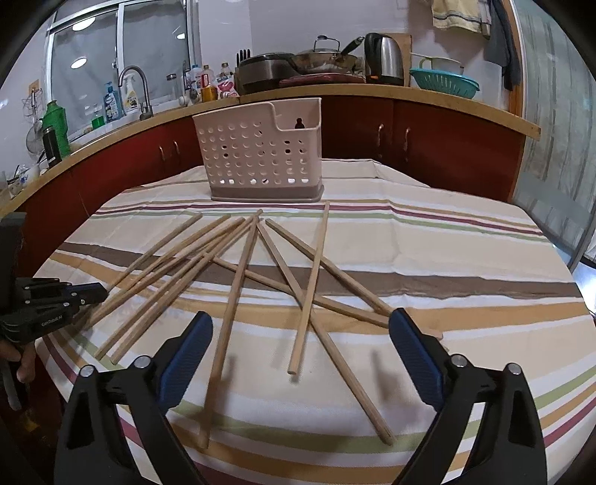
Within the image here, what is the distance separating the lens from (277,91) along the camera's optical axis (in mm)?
717

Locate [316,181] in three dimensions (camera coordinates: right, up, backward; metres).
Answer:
(0.024, 0.098, -0.309)

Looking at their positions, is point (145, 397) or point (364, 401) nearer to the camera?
point (145, 397)

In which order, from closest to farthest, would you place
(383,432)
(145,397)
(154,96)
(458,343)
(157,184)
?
(145,397), (383,432), (458,343), (157,184), (154,96)

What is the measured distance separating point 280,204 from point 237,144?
10.7 centimetres

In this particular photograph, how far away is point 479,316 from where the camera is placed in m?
0.15

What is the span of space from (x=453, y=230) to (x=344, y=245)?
0.511 ft

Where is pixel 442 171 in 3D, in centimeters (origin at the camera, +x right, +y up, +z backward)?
(39.5, 21.9, -51.1)

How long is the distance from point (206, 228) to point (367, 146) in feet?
1.82

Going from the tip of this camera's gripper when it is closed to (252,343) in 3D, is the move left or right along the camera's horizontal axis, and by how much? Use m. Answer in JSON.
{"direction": "left", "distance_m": 0.036}

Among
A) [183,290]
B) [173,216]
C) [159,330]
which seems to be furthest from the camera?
[173,216]

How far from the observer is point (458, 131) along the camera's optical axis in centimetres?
41.7

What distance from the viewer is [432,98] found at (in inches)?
16.00

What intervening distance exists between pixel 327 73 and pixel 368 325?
3.166 ft

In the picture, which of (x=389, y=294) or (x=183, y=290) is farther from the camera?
(x=183, y=290)

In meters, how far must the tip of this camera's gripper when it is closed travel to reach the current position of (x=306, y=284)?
0.07

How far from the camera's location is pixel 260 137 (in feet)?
0.89

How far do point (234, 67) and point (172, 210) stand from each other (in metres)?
1.26

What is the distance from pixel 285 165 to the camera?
0.29m

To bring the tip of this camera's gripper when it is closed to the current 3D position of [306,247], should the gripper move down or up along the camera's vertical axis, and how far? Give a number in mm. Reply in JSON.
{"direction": "up", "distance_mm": 40}

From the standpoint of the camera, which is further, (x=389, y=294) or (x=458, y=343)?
(x=389, y=294)

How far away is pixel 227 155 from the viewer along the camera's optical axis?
0.30 m

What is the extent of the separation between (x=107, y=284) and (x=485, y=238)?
19.65 inches

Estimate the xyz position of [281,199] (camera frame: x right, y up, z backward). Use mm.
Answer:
(-25, 76, -326)

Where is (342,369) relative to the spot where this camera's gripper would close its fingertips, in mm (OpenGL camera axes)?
(28, -42, -7)

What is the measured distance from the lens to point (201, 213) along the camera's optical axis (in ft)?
1.07

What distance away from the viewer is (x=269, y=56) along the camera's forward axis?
80.7 cm
